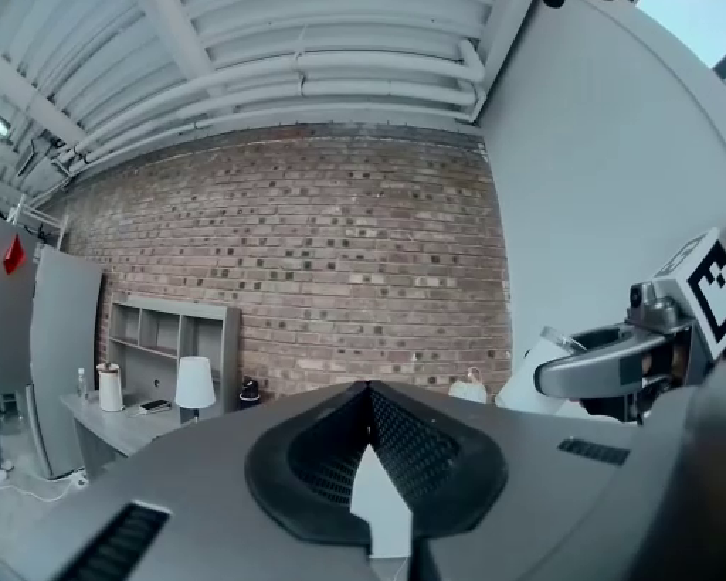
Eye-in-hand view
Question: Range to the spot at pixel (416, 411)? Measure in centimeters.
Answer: 7.1

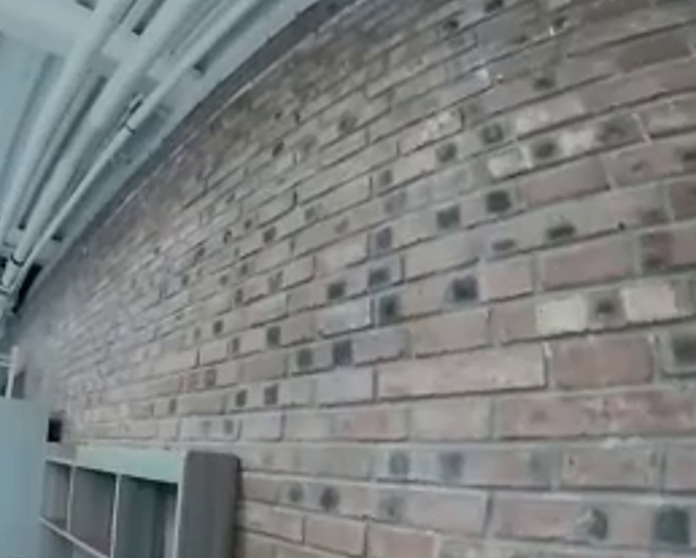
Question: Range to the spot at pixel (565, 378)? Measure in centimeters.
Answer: 46.8

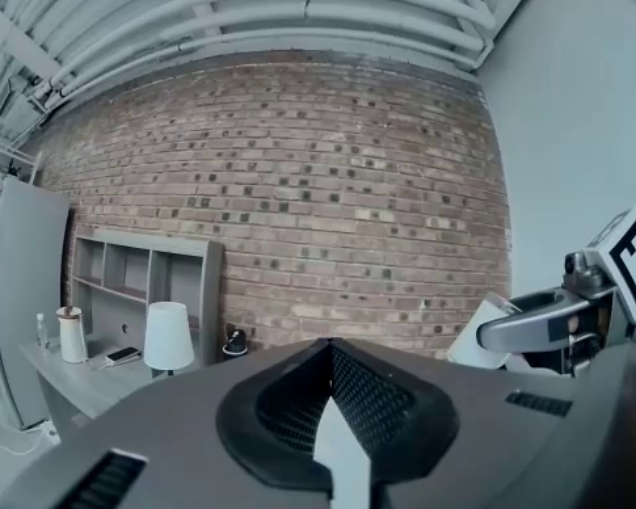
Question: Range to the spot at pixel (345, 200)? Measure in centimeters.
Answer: 78.5

